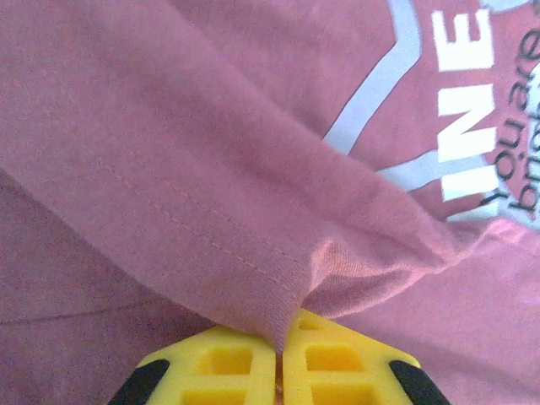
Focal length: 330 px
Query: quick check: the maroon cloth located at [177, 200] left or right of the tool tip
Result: left
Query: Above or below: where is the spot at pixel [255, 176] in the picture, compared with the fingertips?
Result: above
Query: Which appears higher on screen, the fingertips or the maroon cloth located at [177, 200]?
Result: the maroon cloth located at [177, 200]
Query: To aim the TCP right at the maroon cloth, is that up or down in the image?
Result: up
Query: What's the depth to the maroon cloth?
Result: approx. 9.0 centimetres
